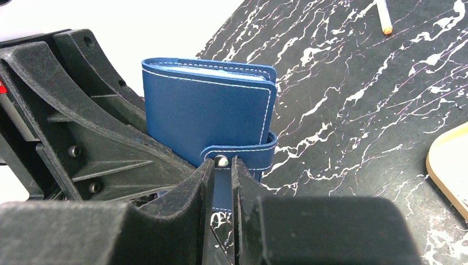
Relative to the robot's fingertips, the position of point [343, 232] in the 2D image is lower.
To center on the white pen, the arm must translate right.
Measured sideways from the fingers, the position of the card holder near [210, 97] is 0.5 cm left.
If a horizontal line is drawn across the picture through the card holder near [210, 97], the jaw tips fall below it.
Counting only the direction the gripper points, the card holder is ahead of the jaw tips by 1.5 cm.
